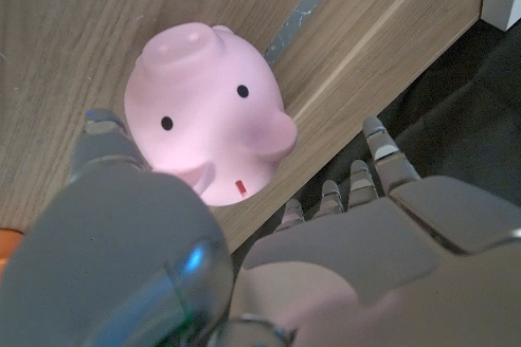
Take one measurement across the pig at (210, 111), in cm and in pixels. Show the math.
True size ≈ 11.0 cm
Edges: (137, 60), (280, 161)
Apparent size = √((280 - 137)² + (161 - 60)²) = 175 px
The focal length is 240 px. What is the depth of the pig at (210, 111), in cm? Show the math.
Depth = focal length × true size / apparent size = 240 × 11.0 / 175 = 15.1 cm
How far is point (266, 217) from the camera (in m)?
0.534
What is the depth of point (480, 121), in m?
0.340
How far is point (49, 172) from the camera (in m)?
0.227
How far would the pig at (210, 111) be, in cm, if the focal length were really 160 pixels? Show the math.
Depth = focal length × true size / apparent size = 160 × 11.0 / 175 = 10.1 cm
